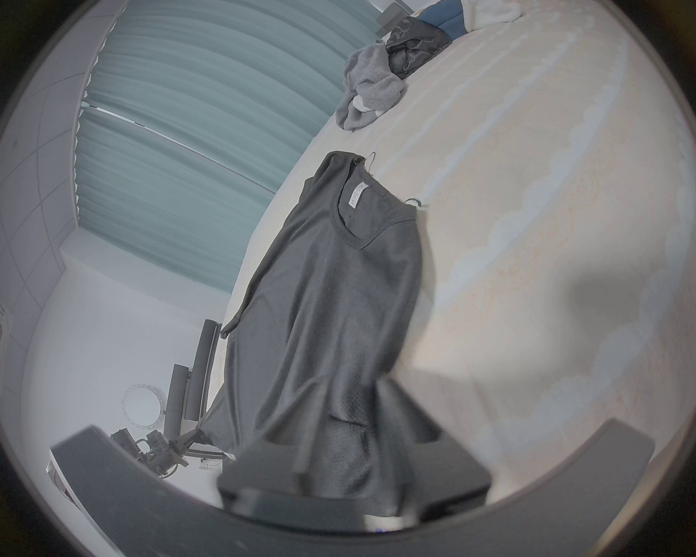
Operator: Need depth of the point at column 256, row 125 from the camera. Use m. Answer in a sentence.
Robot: Its depth is about 1.08m.
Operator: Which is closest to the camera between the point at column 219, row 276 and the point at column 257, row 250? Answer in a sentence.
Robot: That would be the point at column 257, row 250.
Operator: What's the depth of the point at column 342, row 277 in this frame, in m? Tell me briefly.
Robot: Close to 0.17m.
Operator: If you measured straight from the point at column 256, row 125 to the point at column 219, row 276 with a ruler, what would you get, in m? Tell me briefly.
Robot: ~1.81m
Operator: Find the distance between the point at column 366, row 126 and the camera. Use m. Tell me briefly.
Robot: Close to 0.30m.
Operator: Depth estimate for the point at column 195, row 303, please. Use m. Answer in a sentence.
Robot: It's 1.98m away.
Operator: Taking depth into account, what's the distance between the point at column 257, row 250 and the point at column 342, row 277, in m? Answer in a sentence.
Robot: I'd say 0.66m.
